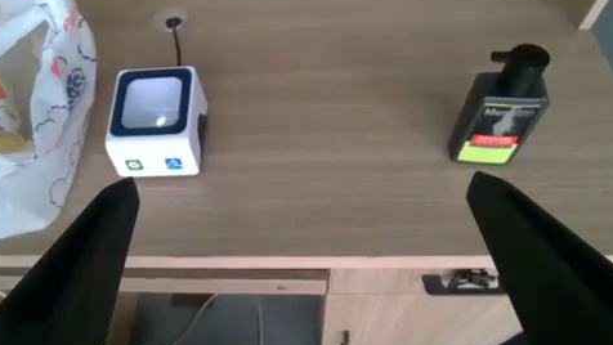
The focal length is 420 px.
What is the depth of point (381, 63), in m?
0.559
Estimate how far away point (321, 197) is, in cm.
45.6
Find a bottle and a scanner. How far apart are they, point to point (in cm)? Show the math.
Bottle: pixel (500, 110), depth: about 39.1 cm
Scanner: pixel (157, 120), depth: about 45.3 cm
Gap in the image plane: about 33.5 cm
Depth gap = 45.3 - 39.1 = 6.2 cm
Distance = sqrt(gap in the image plane^2 + depth gap^2) = sqrt(33.5^2 + 6.2^2) = 34.1 cm
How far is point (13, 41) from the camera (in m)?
0.508
